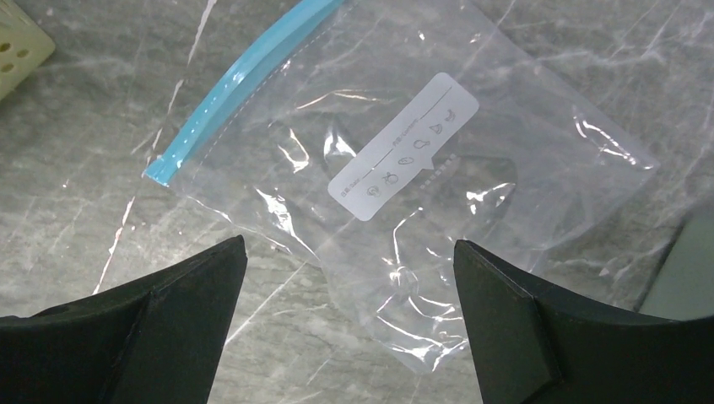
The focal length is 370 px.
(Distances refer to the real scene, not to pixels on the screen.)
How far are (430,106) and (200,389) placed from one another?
0.22m

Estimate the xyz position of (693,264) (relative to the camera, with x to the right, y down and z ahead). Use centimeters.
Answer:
(28.6, 5.3, 30.3)

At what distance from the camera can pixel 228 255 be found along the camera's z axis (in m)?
0.13

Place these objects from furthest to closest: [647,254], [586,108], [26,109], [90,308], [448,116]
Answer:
[647,254]
[586,108]
[26,109]
[448,116]
[90,308]

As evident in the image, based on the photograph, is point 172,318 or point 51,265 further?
point 51,265

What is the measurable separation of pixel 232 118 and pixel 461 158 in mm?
190

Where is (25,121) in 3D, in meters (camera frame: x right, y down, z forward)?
(-0.249, -0.061, 0.277)

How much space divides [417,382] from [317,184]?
0.660 ft

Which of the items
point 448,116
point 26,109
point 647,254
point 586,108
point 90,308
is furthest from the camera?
point 647,254

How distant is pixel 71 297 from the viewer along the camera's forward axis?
0.972ft

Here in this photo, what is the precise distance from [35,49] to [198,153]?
0.12m

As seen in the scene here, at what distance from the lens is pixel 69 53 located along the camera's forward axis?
27.4 cm

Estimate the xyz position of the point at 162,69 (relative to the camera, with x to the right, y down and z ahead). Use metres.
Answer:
(-0.149, -0.101, 0.280)

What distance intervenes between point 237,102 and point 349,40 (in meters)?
0.10

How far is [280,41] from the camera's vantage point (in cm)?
25.2

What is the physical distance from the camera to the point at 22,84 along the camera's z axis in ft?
0.90

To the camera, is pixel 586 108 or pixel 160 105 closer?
pixel 160 105

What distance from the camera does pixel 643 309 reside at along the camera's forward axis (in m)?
0.33

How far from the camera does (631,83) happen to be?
12.34 inches

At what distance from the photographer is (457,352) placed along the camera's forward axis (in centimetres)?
33.0

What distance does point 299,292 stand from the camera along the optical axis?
0.31m

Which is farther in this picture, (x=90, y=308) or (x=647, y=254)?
(x=647, y=254)

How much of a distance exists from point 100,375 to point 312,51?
0.875ft
